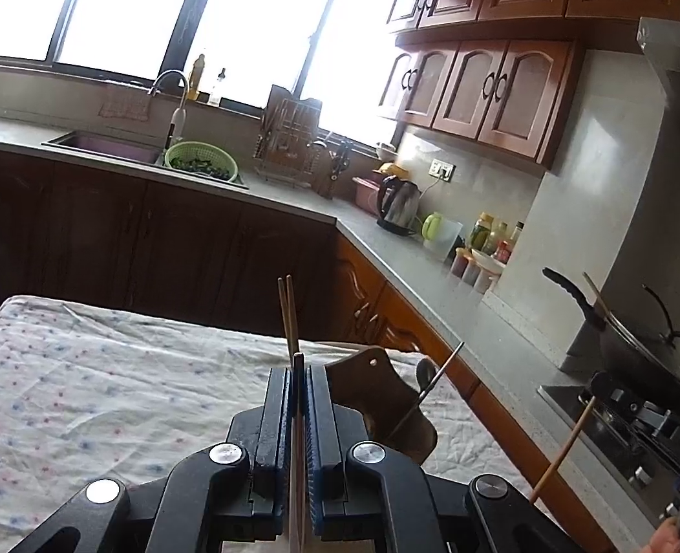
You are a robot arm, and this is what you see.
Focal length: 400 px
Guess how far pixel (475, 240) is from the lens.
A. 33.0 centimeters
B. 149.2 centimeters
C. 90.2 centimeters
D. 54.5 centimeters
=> B. 149.2 centimeters
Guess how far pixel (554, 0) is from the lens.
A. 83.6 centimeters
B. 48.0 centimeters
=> A. 83.6 centimeters
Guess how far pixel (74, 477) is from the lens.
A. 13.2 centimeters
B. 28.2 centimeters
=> B. 28.2 centimeters
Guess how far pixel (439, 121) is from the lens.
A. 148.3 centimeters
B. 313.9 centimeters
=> A. 148.3 centimeters
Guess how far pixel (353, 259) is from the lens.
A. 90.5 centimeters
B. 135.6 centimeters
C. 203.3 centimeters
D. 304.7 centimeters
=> B. 135.6 centimeters
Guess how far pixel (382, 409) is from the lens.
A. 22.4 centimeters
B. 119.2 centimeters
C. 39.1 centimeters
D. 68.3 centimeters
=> C. 39.1 centimeters
